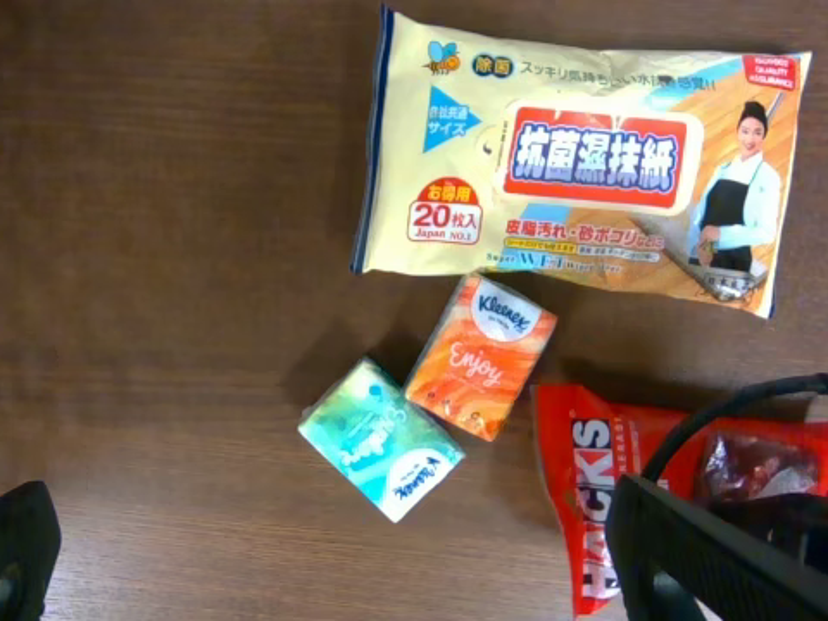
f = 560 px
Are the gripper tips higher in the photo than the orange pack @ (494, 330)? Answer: No.
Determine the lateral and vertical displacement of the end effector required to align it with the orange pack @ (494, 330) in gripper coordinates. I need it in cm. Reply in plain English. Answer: The sideways and vertical offset from the gripper's axis to the orange pack @ (494, 330) is 8.2 centimetres to the right and 6.4 centimetres down.
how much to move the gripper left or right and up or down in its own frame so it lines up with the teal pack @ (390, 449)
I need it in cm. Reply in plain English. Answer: Aligning the claw with the teal pack @ (390, 449) in the gripper's own frame takes 2.9 centimetres to the right and 12.2 centimetres down.
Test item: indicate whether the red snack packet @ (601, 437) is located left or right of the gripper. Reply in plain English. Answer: To reach the red snack packet @ (601, 437), the hand has to go right.
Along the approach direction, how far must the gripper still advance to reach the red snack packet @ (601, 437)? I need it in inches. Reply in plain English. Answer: The approach-axis offset between the TCP and the red snack packet @ (601, 437) is 5.7 inches.
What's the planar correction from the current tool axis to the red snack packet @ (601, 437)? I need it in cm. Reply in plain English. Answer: Aligning the claw with the red snack packet @ (601, 437) in the end effector's frame takes 12.8 centimetres to the right and 10.0 centimetres down.
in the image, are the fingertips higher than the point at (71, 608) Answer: Yes.
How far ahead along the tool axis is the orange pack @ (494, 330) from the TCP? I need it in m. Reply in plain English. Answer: Measured along the approach axis, the fingertips are short of the orange pack @ (494, 330) by 0.186 metres.
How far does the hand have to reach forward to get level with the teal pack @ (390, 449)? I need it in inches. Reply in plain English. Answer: For the fingertips to be even with the teal pack @ (390, 449), the arm must advance 6.3 inches.
